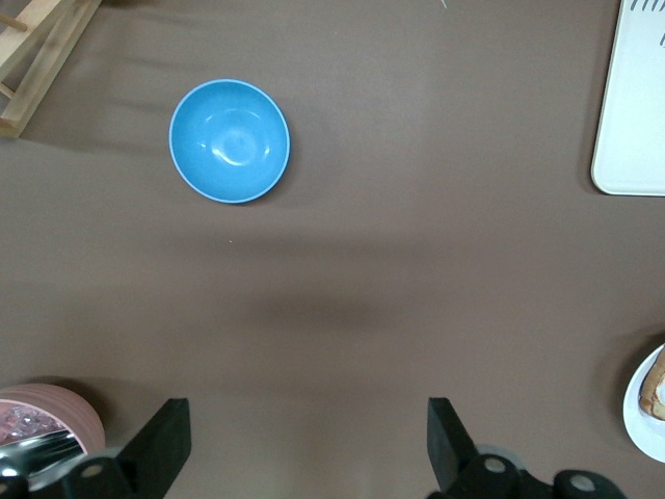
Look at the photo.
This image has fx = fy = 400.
What is the direct line distance between the blue bowl at <230, 140> and the pink bowl at <52, 411>?

Around 15.5 inches.

